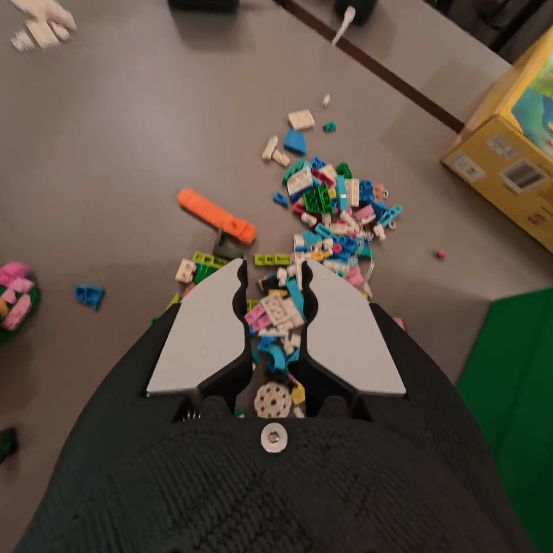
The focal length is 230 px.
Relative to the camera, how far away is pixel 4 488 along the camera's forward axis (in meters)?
0.14

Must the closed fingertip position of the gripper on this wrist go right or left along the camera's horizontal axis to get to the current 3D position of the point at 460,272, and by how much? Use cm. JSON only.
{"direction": "right", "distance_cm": 19.0}

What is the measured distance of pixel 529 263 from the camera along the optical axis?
257 millimetres

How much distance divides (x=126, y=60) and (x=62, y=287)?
8.73 inches

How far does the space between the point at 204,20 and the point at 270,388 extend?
0.38m

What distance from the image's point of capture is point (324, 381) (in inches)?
2.72

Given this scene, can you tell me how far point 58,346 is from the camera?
0.16 metres

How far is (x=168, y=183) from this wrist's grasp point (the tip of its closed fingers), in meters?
0.14

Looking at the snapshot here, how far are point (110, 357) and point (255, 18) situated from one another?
1.238 feet

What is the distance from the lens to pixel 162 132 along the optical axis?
0.701 feet

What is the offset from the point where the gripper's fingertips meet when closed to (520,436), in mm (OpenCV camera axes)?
(153, 108, 1)

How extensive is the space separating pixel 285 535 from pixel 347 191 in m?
0.23

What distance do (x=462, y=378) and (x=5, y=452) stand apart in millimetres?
340

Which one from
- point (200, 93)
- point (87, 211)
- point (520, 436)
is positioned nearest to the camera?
point (520, 436)

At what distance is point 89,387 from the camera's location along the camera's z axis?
0.16m

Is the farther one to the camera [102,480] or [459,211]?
[459,211]

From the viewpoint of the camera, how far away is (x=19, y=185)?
7.18 inches

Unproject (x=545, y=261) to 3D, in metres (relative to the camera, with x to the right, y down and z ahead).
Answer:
(0.304, -0.016, 0.262)

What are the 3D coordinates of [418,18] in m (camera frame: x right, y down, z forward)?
(0.194, -0.351, 0.316)

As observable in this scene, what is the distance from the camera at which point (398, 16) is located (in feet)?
1.02

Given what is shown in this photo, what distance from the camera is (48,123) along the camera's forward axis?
0.20 m

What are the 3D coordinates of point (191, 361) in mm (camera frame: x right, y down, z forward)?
(-26, 26, 71)

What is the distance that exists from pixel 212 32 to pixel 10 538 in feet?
1.45

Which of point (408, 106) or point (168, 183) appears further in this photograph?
point (408, 106)

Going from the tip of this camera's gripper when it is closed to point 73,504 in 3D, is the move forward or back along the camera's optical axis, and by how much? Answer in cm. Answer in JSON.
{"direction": "back", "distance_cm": 10.1}

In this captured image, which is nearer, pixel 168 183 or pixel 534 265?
pixel 168 183

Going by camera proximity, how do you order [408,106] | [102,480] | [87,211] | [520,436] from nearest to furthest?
[102,480]
[520,436]
[87,211]
[408,106]
